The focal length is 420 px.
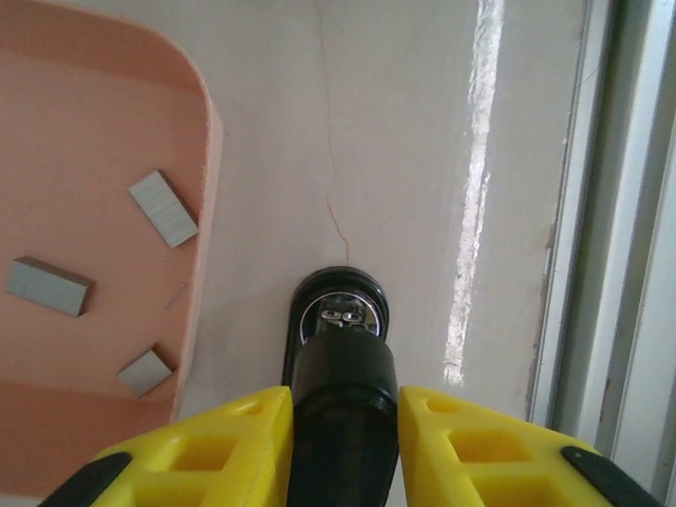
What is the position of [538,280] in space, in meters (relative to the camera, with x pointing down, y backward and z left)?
(0.011, -0.160, -0.077)

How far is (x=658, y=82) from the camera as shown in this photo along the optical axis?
15.0 centimetres

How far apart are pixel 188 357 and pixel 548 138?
15.4cm

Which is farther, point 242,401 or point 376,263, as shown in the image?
point 376,263

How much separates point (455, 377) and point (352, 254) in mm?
66

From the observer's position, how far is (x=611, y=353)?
0.557 ft

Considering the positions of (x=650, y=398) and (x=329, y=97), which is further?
(x=650, y=398)

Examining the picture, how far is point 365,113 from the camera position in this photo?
0.144 meters

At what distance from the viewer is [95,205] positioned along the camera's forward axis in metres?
0.142

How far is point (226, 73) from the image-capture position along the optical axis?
0.454 ft

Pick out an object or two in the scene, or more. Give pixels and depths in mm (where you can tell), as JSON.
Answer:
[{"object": "black stapler", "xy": [338, 318]}, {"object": "pink tray", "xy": [206, 158], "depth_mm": 136}]

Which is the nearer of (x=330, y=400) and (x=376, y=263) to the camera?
(x=330, y=400)

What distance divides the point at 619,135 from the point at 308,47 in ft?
0.388

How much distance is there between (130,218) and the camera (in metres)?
0.144

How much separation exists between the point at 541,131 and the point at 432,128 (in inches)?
1.59

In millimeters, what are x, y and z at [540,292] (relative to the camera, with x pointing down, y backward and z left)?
(15, -161, -79)

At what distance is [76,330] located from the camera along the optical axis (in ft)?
0.494

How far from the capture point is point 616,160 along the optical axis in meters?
0.155
